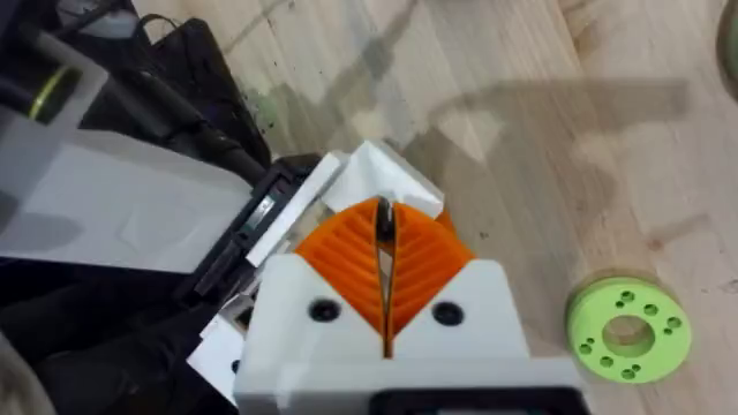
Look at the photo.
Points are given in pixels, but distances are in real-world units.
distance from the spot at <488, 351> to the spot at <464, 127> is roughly 27.5 centimetres
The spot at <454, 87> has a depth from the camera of 35.2 centimetres.
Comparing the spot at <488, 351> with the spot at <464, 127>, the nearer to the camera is the spot at <488, 351>.
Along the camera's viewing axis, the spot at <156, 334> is 105.0 centimetres out.
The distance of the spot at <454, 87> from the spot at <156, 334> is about 102.2 centimetres.
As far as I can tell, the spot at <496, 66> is 33.9 centimetres from the camera.
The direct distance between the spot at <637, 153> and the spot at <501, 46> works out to 13.3 centimetres.
